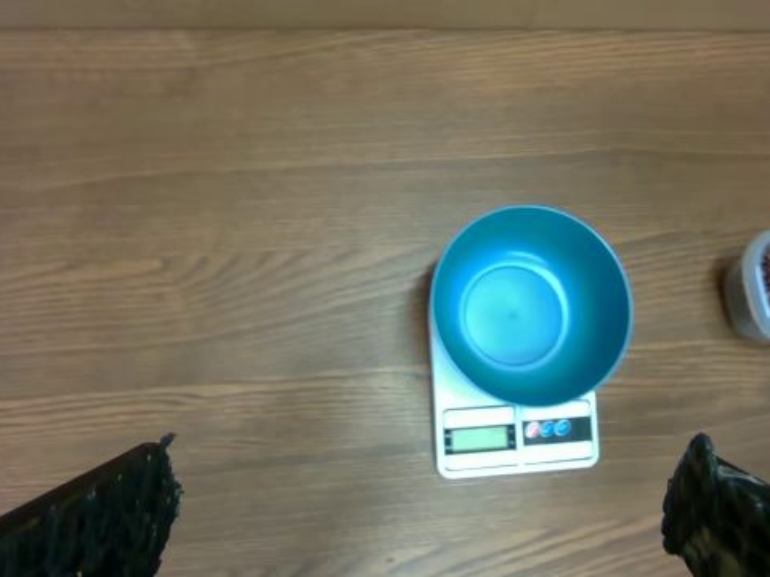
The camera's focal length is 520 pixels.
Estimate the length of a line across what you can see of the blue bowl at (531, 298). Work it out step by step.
True size ≈ 16.7 cm
Opposite edges: (459, 234), (605, 379)
Size in pixels = √((605 - 459)² + (379 - 234)²) = 206 px
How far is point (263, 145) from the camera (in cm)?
53.0
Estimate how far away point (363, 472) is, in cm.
47.4
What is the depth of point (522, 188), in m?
0.56
